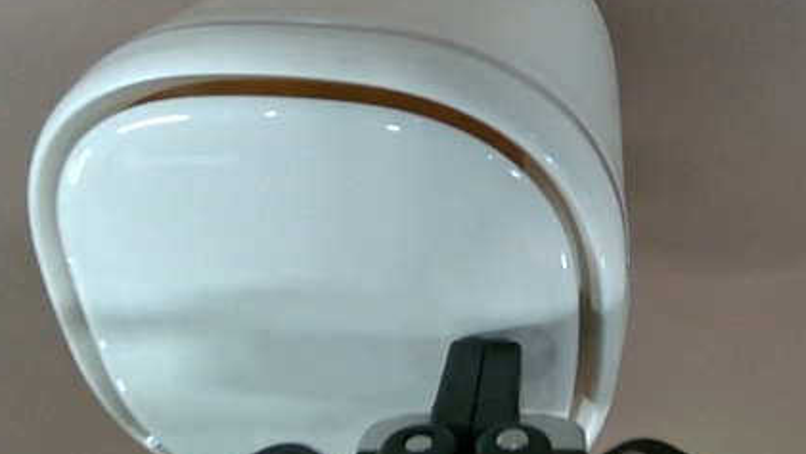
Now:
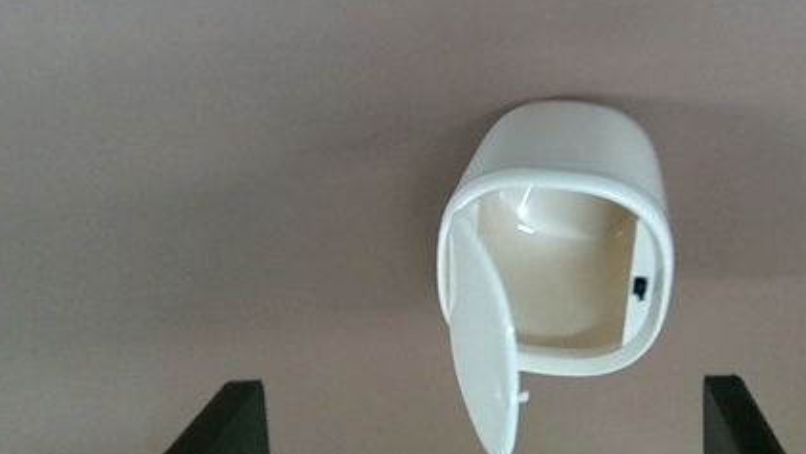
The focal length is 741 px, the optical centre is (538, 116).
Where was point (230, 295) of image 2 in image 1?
out of view
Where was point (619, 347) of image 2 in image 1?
out of view
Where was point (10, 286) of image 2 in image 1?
out of view
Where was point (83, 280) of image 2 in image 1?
out of view
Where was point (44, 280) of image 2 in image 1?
out of view
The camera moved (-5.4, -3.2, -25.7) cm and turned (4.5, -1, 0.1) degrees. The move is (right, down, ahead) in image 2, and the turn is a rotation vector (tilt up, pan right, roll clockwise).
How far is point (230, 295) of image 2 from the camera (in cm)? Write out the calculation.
Match in image 1: out of view, so can't triangulate
Estimated depth: about 61.9 cm
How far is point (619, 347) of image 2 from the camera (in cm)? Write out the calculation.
Match in image 1: out of view, so can't triangulate
Estimated depth: about 43.3 cm
